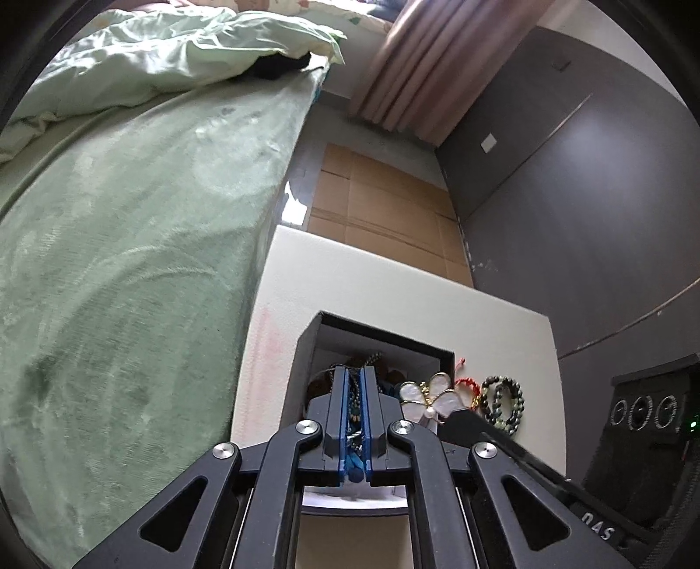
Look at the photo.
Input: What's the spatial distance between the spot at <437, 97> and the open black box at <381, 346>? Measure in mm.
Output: Just about 1492mm.
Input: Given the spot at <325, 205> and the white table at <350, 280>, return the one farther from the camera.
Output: That's the spot at <325, 205>.
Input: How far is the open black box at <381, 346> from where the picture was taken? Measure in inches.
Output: It's roughly 7.0in from the lens.
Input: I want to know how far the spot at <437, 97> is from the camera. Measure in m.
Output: 1.064m or so.
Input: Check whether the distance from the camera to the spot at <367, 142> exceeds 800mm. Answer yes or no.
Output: Yes.
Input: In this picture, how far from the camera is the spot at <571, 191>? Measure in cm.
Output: Roughly 58.9cm.
